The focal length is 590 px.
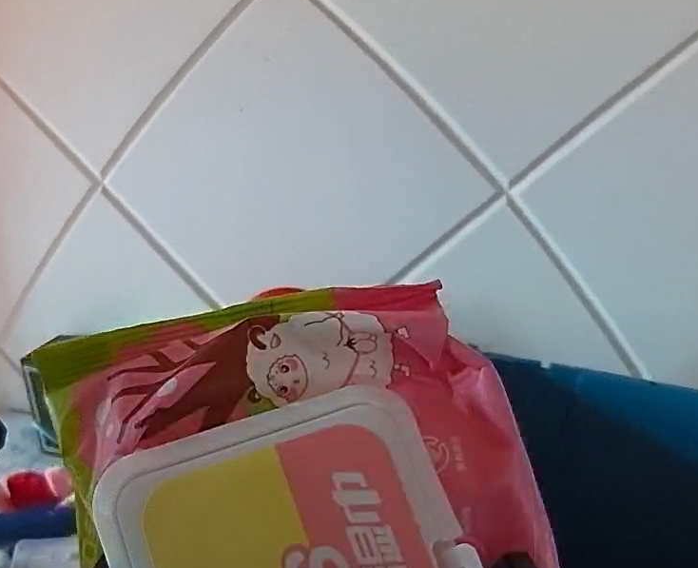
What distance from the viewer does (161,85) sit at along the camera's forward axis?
0.763 meters

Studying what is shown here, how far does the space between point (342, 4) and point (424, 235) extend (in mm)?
317

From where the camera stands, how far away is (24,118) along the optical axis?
2.678 feet

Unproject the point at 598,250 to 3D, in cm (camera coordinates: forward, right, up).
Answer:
(71.0, 31.8, 5.3)

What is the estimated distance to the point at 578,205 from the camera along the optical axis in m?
0.700

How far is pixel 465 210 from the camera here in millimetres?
734

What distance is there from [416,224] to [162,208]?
14.08 inches

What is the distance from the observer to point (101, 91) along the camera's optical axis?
78.2cm

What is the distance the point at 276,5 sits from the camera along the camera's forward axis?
0.705 metres

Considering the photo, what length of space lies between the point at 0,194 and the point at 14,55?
0.779 feet

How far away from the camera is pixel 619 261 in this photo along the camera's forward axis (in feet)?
2.320

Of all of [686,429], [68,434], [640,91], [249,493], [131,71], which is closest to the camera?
[249,493]

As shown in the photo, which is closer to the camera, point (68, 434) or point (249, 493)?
point (249, 493)

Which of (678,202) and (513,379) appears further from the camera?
(678,202)

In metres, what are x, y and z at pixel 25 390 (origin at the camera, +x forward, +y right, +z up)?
(0.975, -0.607, -0.178)

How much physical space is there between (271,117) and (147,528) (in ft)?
2.357

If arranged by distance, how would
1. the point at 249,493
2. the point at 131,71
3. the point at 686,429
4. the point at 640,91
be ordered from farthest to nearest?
the point at 131,71 > the point at 640,91 > the point at 686,429 > the point at 249,493

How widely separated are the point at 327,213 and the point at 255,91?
0.189 m

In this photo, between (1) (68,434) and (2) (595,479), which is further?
(2) (595,479)

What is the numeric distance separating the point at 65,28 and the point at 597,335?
879 mm

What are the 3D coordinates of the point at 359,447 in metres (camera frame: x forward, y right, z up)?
(0.091, 0.002, -0.026)

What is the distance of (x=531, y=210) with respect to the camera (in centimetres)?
71.6

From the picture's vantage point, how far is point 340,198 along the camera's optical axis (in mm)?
762
